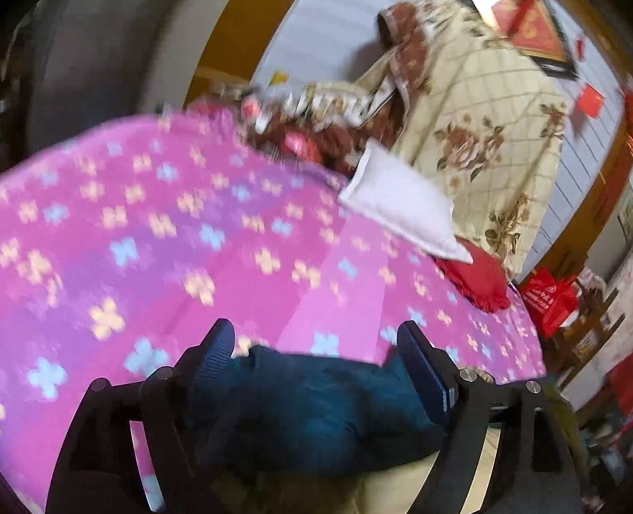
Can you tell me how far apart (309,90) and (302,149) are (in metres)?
0.260

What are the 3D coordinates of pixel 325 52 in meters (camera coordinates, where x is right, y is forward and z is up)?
(0.038, 0.807, 0.871)

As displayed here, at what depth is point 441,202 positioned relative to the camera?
788mm

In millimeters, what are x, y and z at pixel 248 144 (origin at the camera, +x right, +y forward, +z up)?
(-211, 705, 349)

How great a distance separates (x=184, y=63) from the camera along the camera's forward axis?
0.878m

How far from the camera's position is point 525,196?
2.368 feet

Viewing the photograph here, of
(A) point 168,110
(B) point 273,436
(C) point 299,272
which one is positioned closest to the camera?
(B) point 273,436

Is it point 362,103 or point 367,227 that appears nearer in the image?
point 367,227

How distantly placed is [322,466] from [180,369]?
0.156 metres

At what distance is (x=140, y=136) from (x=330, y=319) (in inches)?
20.33

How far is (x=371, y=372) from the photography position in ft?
0.811

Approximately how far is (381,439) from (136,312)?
0.256 metres

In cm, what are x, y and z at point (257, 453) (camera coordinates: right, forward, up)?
(-4.4, 14.2, -14.6)

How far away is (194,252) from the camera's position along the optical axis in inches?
11.19

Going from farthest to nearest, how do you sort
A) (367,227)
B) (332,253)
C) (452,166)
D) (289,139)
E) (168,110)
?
(168,110) > (452,166) > (289,139) > (367,227) > (332,253)

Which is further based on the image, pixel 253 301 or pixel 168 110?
pixel 168 110

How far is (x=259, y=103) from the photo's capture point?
734 mm

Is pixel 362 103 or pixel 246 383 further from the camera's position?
pixel 362 103

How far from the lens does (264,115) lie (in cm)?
73.6

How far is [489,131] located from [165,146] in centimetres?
106.2

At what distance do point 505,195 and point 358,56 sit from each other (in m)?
0.867

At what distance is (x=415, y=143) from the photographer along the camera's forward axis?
2.684ft

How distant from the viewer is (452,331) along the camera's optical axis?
0.422 metres
